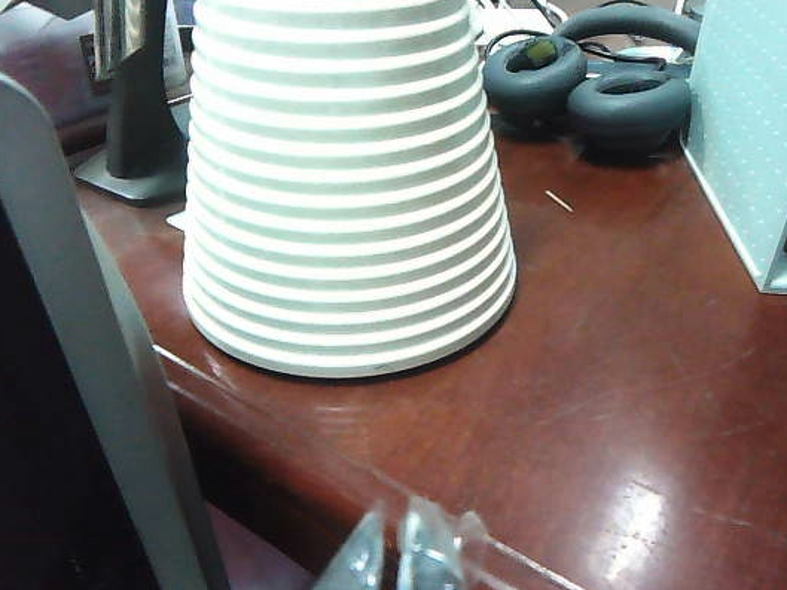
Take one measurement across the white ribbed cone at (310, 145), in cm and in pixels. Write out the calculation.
Physical size ≈ 14.0 cm
Endpoints: (191, 145), (493, 145)
Size in the image = 493 − 191 = 302 px
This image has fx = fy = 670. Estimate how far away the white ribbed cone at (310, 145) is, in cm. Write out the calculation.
Distance = focal length × physical size ÷ size in the image = 670 × 14.0 ÷ 302 = 31.1 cm
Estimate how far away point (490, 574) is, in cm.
23.7
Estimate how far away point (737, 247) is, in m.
0.411
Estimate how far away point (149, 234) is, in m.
0.426
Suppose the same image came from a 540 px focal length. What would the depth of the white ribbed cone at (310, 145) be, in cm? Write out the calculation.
Distance = focal length × physical size ÷ size in the image = 540 × 14.0 ÷ 302 = 25.0 cm
